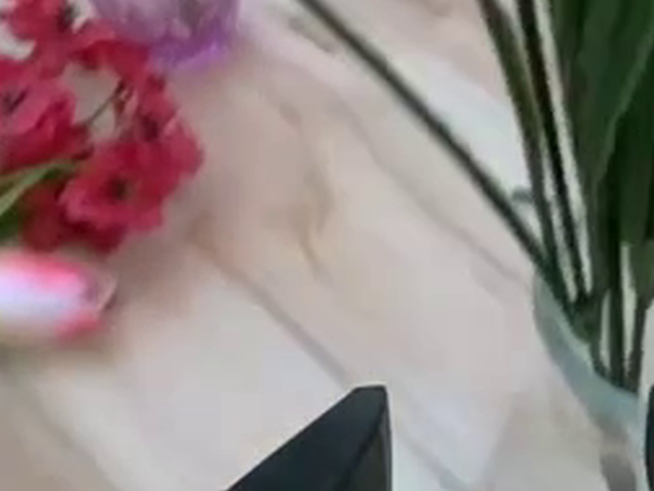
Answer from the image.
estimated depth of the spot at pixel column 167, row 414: 0.295 meters
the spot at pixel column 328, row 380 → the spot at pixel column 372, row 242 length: 0.057 meters
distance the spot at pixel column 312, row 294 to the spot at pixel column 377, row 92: 0.098 meters
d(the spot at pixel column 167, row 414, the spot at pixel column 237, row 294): 0.050 meters
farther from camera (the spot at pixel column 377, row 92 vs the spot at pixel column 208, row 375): the spot at pixel column 377, row 92
